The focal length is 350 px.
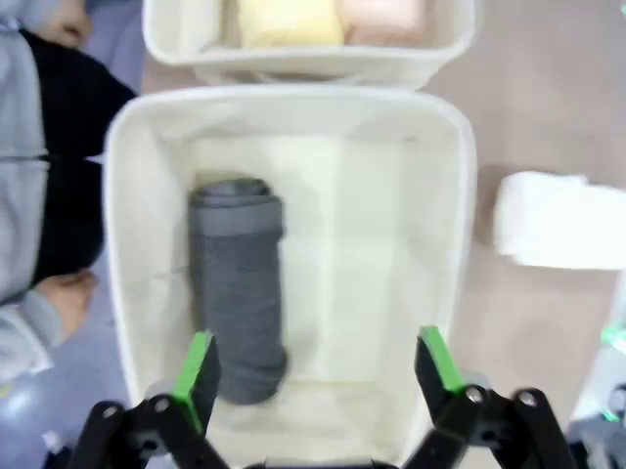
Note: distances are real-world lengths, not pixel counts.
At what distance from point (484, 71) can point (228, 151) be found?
264 millimetres

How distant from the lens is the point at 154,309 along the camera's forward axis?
0.269 metres

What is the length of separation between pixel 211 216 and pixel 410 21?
0.212 metres

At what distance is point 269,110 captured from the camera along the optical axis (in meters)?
0.224

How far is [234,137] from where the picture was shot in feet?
1.014

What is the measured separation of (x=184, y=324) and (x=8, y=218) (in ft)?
0.772

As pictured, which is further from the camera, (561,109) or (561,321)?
(561,321)

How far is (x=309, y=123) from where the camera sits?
0.263 metres

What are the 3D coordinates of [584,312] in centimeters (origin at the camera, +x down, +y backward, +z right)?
(9.2, -35.1, 34.6)

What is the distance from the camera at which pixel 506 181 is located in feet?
0.991

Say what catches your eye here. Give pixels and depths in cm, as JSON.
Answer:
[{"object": "cream-peach towel", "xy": [386, 18], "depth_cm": 22.4}]

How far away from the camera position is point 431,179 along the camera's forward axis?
0.859 ft

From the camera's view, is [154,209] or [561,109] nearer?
[154,209]

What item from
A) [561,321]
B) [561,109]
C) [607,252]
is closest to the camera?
[607,252]

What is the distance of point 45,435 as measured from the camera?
4.929 ft

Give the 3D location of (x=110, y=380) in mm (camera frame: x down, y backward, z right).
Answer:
(653, -1372, -940)

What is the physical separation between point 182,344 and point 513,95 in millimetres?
413

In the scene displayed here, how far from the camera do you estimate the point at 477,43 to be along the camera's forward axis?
0.289 m
